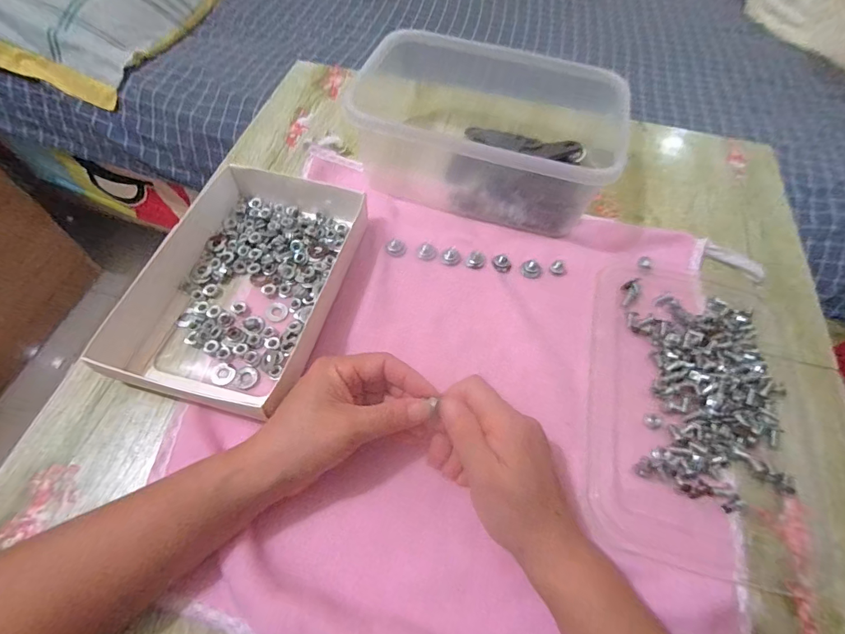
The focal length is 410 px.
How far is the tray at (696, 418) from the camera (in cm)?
30.5
